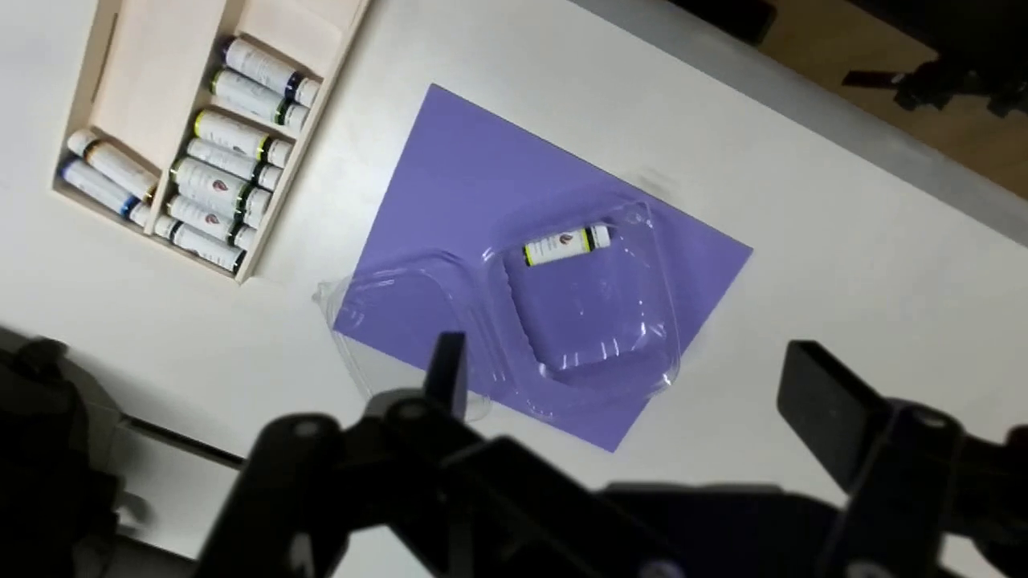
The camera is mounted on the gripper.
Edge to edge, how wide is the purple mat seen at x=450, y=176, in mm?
The purple mat seen at x=450, y=176: about 330 millimeters.
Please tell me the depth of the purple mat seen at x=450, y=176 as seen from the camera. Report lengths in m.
Maybe 0.528 meters.
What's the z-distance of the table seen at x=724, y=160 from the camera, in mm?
It's roughly 521 millimeters from the lens.
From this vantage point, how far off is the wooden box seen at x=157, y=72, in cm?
I'd estimate 49.5 centimeters.
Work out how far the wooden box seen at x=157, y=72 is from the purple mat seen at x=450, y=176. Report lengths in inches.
About 10.1 inches.
